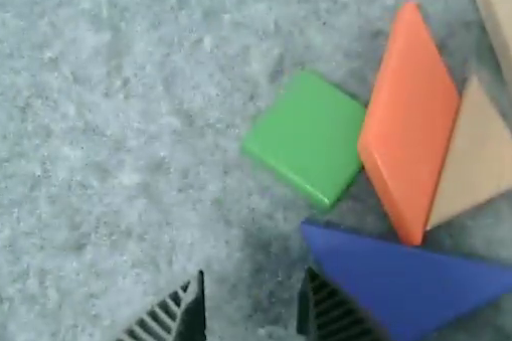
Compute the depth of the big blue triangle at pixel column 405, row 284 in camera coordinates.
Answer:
about 12.2cm
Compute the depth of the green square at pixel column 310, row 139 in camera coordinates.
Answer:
about 13.2cm
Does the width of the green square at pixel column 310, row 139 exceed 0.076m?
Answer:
no
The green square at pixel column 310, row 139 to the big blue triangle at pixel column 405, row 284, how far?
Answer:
about 4.8cm
